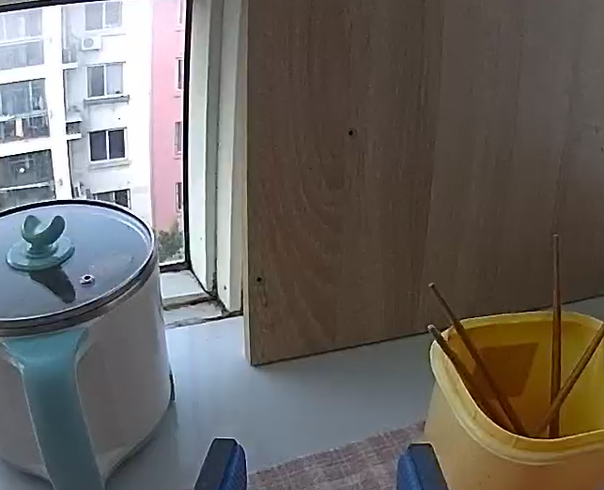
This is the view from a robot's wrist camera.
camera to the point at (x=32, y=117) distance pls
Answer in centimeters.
48.7 cm.

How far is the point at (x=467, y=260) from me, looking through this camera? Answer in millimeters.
572 mm.

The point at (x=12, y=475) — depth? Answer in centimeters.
37.8 cm.

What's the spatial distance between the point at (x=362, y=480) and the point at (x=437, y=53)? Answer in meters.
0.360 m.

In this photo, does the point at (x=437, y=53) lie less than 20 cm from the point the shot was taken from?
No.

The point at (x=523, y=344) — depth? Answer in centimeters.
37.9 cm.

